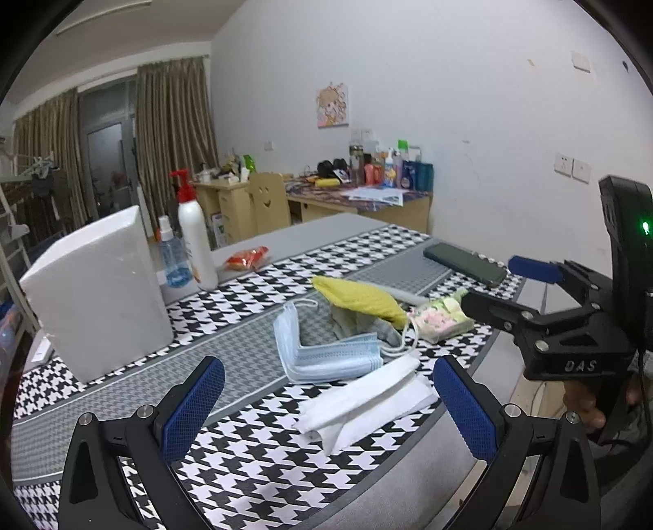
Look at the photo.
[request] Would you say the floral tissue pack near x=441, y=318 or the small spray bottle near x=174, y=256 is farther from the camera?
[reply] The small spray bottle.
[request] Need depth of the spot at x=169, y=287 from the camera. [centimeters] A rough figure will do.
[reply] 40 centimeters.
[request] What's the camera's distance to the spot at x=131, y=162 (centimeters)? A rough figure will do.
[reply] 245 centimeters.
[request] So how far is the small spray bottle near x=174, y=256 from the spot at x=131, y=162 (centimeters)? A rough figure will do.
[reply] 370 centimeters.
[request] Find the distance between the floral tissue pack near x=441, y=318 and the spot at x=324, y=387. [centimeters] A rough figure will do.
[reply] 15 centimeters.
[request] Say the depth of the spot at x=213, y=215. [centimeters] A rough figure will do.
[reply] 238 centimeters.
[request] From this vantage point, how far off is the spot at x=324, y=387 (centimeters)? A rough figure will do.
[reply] 22 centimeters.
